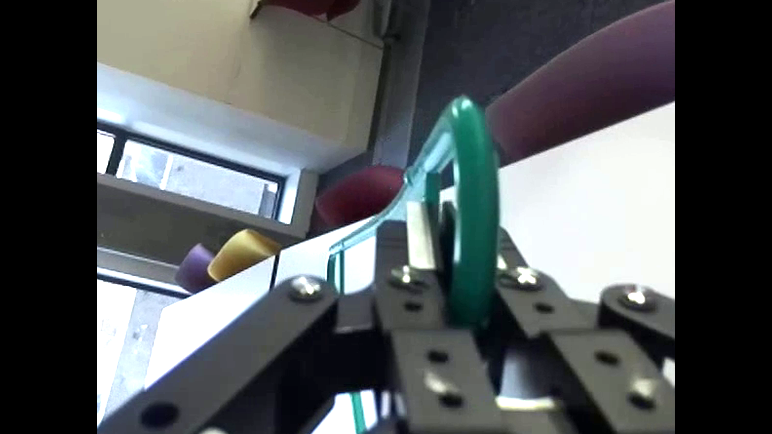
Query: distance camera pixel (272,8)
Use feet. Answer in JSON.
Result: {"answer_ft": 10.7}
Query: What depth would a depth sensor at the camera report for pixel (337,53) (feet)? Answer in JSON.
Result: {"answer_ft": 11.2}
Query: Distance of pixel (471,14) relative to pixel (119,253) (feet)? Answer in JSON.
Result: {"answer_ft": 6.6}
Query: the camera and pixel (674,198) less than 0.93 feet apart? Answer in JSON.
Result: {"answer": false}
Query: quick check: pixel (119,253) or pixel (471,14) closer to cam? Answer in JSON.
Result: {"answer": "pixel (471,14)"}
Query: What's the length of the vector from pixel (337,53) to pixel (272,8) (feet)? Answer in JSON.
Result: {"answer_ft": 1.3}
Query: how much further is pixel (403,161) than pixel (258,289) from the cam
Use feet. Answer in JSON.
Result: {"answer_ft": 3.8}
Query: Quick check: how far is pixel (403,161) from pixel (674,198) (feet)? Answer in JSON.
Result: {"answer_ft": 7.6}
